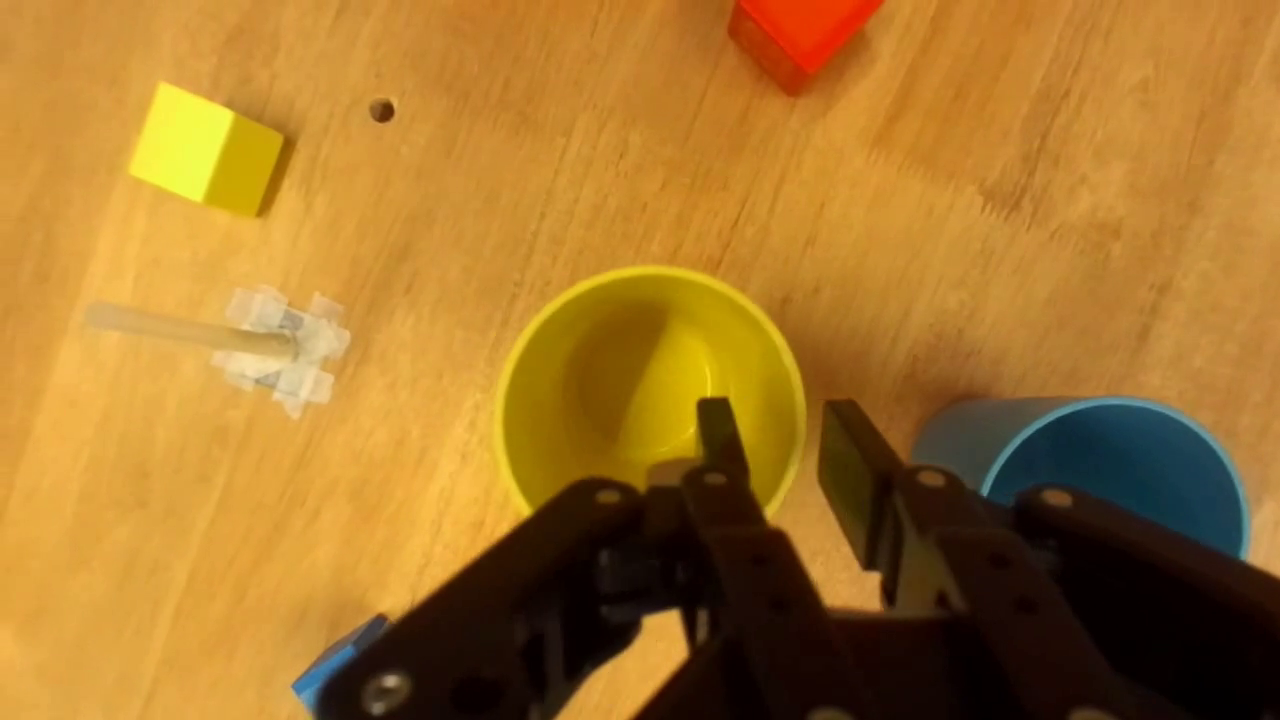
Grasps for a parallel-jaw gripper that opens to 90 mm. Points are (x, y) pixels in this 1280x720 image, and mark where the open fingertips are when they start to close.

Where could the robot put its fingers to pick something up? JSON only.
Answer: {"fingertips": [[112, 143], [336, 171]]}

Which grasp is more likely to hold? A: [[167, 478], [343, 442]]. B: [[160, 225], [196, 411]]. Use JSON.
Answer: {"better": "B", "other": "misses"}

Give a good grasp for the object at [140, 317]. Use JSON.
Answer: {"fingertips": [[87, 350], [266, 321]]}

